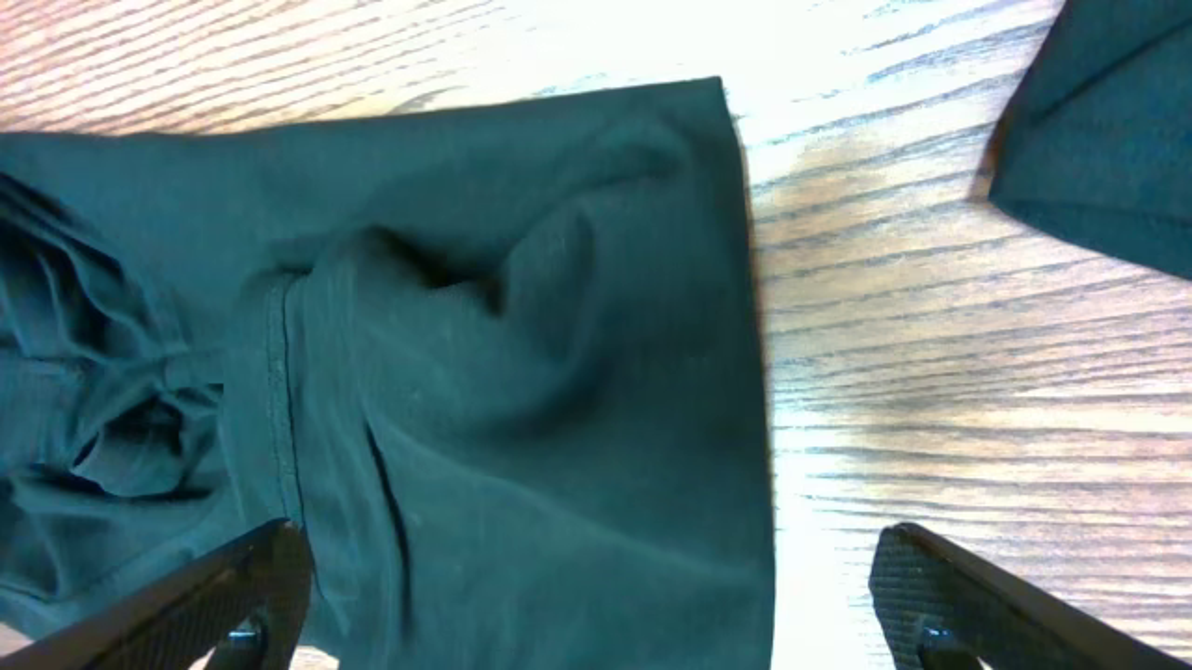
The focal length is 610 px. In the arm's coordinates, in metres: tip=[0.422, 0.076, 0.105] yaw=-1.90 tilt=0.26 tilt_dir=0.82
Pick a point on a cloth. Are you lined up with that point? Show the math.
Cloth: at (382, 328)
Where the gripper would land: (668, 348)
Offset right in the picture ≈ -0.085 m
Offset up in the picture ≈ 0.006 m
Picture right, in the arm's axes = (cos(yaw), sin(yaw)) = (cos(-1.90), sin(-1.90)) = (-0.323, -0.946)
Picture up, in the arm's axes = (-sin(yaw), cos(yaw)) = (0.946, -0.323)
Move = offset right · picture right + offset up · picture up = -0.085 · (-0.323, -0.946) + 0.006 · (0.946, -0.323) = (0.033, 0.078) m
Target = tip + move = (0.422, 0.076) + (0.033, 0.078) = (0.455, 0.154) m
Length of the move = √(0.033² + 0.078²) = 0.085 m
Lined up (within 0.02 m)? 0.085 ≥ 0.02, so no
